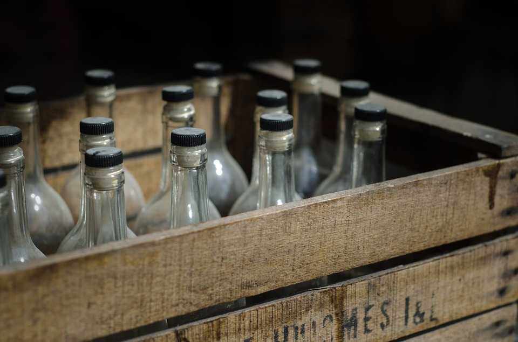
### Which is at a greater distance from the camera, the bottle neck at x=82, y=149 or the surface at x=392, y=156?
The surface at x=392, y=156.

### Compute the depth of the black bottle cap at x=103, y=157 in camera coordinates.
0.823 m.

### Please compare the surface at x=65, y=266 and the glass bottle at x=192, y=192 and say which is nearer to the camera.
The surface at x=65, y=266.

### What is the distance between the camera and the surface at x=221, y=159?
1.124 m.

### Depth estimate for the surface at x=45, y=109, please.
1.128 m.

